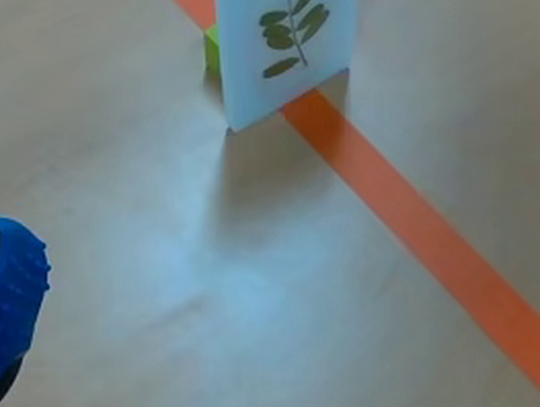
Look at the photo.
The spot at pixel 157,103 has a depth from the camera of 316 millimeters.
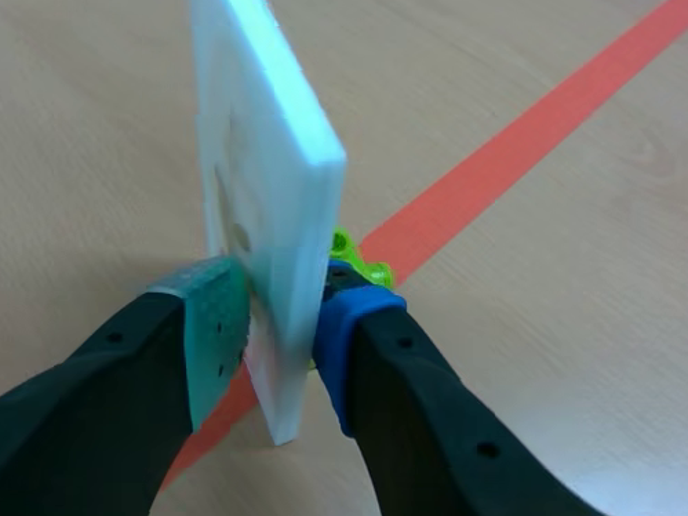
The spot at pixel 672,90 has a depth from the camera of 242 millimeters.
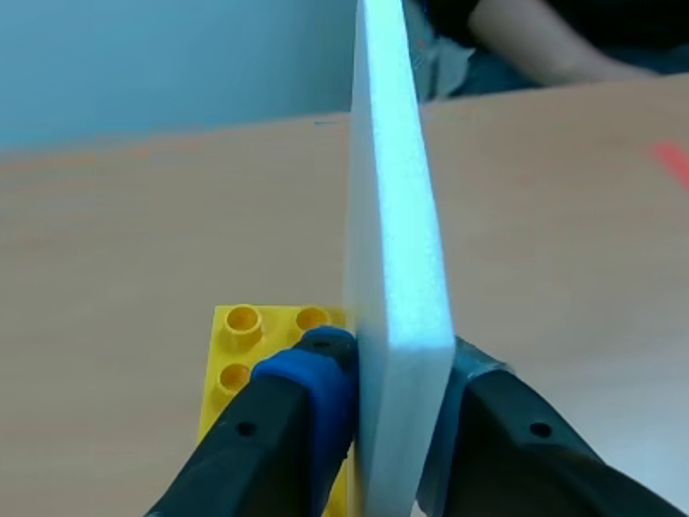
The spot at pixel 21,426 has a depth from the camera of 290 millimeters.
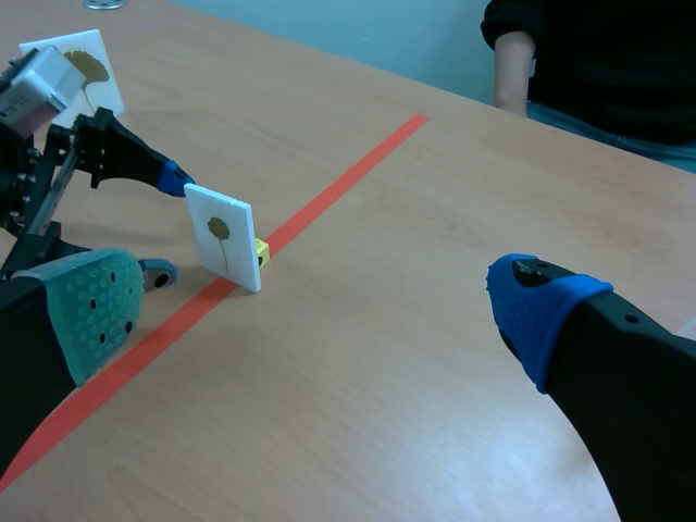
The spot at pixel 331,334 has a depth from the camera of 330 millimeters.
